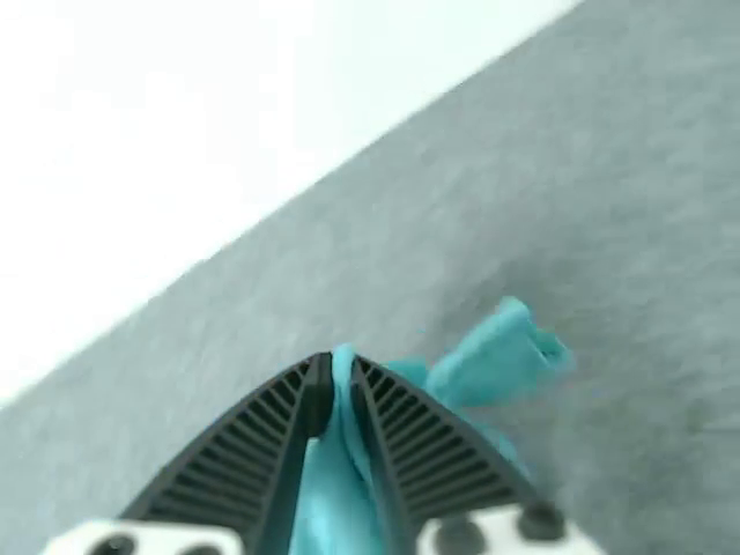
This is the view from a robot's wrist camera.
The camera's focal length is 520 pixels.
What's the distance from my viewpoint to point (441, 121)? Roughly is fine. 44 cm
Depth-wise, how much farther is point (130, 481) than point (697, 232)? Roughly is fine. 8 cm
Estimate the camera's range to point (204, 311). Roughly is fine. 45 cm
